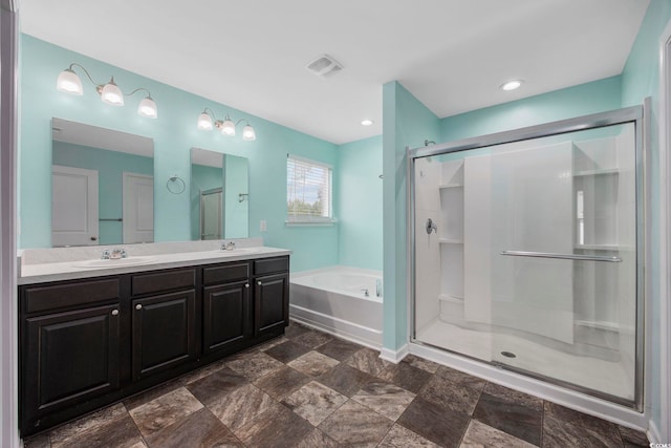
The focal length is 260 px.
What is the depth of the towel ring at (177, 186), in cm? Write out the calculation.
Opposite edges: (165, 185), (186, 185)
Physical span ≈ 19.2 cm
Span in the image = 186 - 165 = 21 px
Depth = focal length * physical span / span in the image = 260 * 19.2 / 21 = 237.7 cm
